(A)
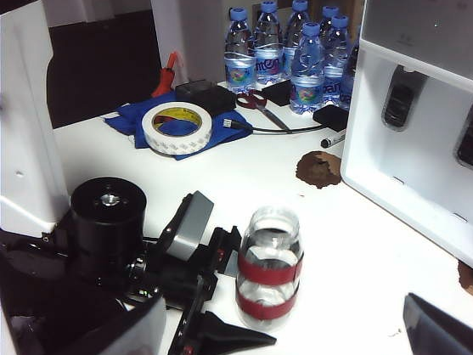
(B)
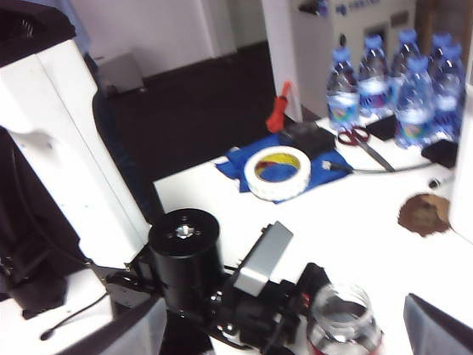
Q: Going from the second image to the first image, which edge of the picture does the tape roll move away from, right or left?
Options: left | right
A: right
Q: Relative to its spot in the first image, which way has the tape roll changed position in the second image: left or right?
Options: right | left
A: right
